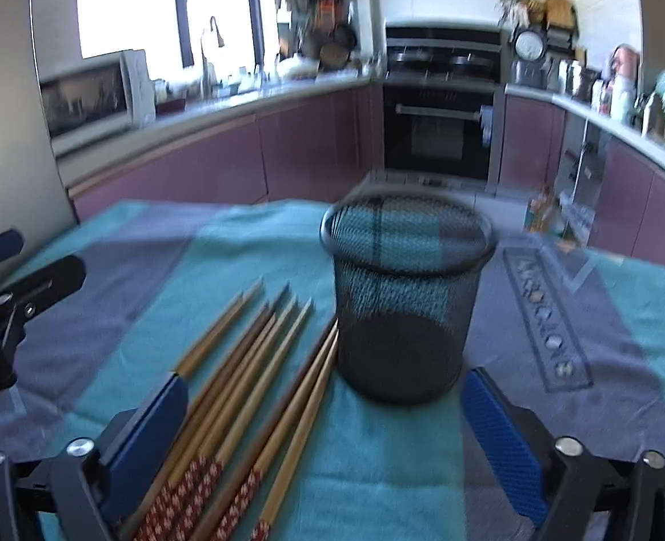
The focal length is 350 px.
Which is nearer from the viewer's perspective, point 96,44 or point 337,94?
point 96,44

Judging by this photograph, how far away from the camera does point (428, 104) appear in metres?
2.00

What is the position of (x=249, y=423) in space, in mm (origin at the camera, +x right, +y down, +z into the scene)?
(-45, 82, 174)

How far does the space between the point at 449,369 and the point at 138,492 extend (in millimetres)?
158

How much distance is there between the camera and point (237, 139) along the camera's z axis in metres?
0.99

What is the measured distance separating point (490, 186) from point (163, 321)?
2.30 meters

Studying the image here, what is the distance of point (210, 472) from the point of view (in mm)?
144

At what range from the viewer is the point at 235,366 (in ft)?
0.69

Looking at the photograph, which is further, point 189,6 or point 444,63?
point 444,63

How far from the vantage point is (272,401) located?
18.7 cm

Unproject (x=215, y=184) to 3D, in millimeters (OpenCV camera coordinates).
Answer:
(-330, -244, 934)

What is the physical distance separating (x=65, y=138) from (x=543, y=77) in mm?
2412

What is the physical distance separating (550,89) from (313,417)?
2451 mm

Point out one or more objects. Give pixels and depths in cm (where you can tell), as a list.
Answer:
- chopsticks (252, 370): 20.3 cm
- mesh cup (406, 295)

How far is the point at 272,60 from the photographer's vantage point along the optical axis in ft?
6.50

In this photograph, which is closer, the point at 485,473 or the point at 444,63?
the point at 485,473

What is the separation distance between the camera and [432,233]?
7.33 inches

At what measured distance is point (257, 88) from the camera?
1.58 m
